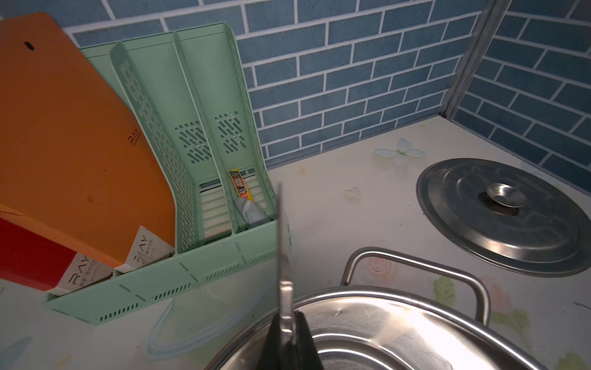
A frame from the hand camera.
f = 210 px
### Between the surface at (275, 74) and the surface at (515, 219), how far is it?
492 mm or so.

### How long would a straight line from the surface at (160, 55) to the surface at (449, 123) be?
Best guess: 687 mm.

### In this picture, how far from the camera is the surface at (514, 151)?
Maybe 521 mm.

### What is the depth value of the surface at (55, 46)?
Looks like 266 mm.

